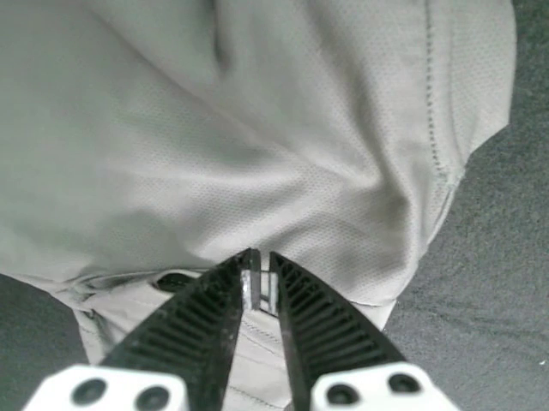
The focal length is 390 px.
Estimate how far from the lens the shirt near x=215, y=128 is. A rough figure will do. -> About 6 inches.
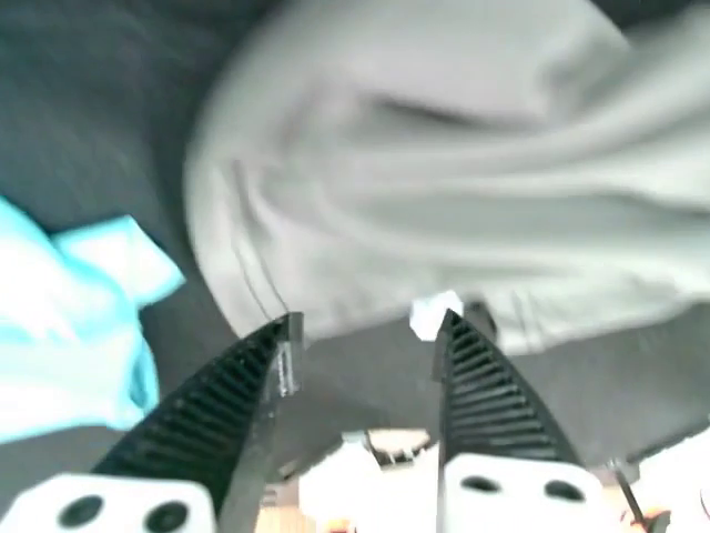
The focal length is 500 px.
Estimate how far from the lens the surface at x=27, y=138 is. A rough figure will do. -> About 5 inches.
